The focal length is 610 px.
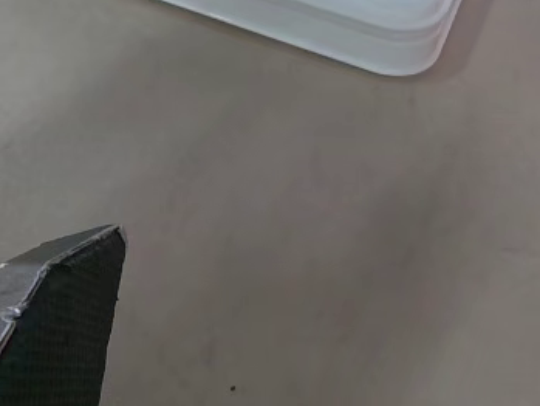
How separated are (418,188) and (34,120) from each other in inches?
5.00

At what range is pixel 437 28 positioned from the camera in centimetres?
19.4

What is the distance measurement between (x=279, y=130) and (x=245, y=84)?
0.078ft

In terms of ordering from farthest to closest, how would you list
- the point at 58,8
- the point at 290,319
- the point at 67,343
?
the point at 58,8, the point at 290,319, the point at 67,343

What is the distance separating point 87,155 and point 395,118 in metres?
0.101

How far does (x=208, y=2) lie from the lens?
0.217m

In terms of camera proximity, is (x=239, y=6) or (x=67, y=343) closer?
(x=67, y=343)

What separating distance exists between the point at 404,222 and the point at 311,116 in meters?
0.049

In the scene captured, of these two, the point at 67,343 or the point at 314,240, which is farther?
the point at 314,240

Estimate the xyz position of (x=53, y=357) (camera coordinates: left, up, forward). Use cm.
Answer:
(2.6, -1.8, 7.4)

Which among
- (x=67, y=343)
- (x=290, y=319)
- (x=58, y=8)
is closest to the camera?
(x=67, y=343)

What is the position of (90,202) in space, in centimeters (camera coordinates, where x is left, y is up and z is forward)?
(5.4, 0.0, 18.6)

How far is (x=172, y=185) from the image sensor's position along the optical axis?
18.8cm

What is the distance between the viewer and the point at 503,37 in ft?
0.726

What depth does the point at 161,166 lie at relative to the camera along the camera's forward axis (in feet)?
0.630

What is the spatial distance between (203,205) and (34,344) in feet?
0.378

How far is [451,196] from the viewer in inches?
7.25

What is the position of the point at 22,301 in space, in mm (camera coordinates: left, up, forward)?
(28, -11, 69)

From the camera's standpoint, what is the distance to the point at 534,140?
19.6 cm

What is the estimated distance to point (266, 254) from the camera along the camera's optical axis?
0.174 metres

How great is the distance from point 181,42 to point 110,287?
0.145 metres

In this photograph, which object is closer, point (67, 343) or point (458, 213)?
point (67, 343)

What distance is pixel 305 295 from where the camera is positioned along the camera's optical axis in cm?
16.6
